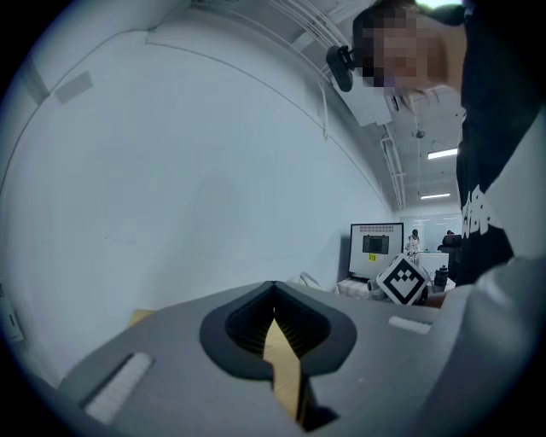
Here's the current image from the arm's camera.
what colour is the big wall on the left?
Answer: white
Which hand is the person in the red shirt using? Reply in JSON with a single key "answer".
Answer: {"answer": "The shirt isn't red, it's dark with some white print, and it's not clear which hand they're using."}
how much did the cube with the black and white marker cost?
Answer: can't tell from the photo
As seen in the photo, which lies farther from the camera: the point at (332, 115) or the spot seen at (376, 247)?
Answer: the point at (332, 115)
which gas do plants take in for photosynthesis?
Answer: carbon dioxide
